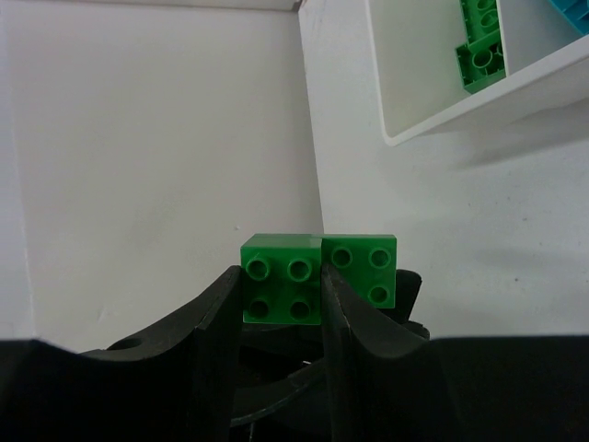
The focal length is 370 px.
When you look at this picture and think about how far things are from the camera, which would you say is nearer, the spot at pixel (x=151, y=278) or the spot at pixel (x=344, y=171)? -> The spot at pixel (x=344, y=171)
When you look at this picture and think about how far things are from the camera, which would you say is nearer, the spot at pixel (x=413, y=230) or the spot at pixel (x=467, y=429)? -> The spot at pixel (x=467, y=429)
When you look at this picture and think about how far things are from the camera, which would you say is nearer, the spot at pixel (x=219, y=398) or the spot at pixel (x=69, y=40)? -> The spot at pixel (x=219, y=398)
